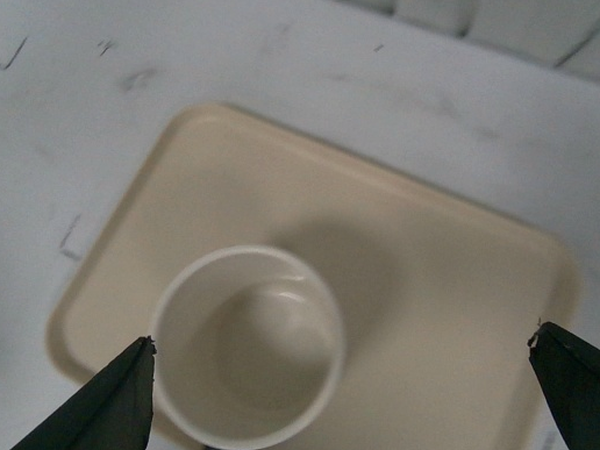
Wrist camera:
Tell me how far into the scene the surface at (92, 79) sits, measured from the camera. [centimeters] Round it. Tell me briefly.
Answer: I'd say 39 cm.
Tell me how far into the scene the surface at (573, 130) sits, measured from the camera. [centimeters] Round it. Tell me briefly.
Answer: I'd say 34 cm.
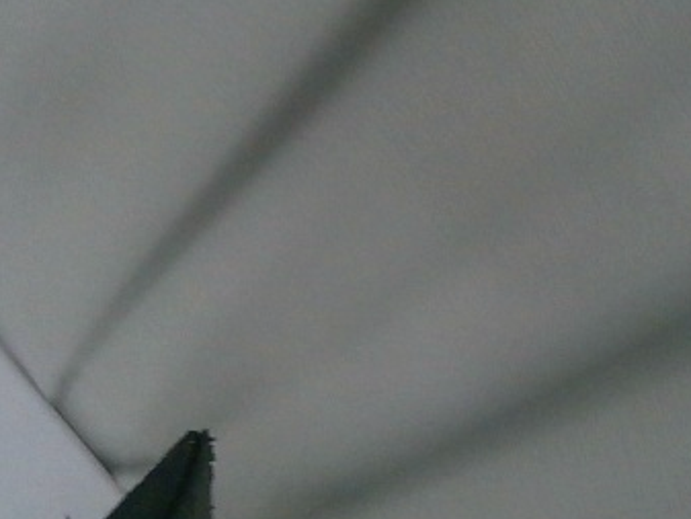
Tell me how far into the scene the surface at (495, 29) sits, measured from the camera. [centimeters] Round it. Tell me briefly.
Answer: I'd say 20 cm.
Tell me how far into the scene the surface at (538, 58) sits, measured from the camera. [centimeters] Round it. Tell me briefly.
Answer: I'd say 20 cm.
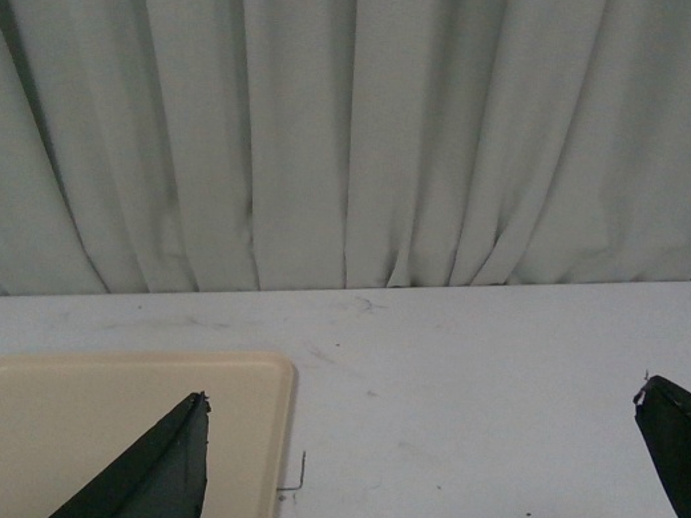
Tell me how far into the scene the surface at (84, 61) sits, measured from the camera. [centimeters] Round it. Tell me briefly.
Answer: I'd say 46 cm.
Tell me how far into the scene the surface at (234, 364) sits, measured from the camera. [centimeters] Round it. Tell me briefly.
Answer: I'd say 52 cm.
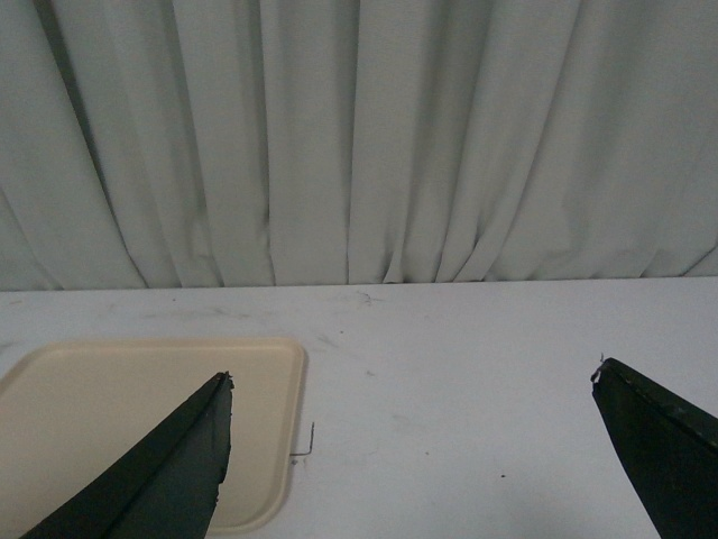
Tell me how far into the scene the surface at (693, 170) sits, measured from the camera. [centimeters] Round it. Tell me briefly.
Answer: I'd say 53 cm.
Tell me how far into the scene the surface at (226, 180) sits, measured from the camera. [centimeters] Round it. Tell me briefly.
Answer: I'd say 51 cm.
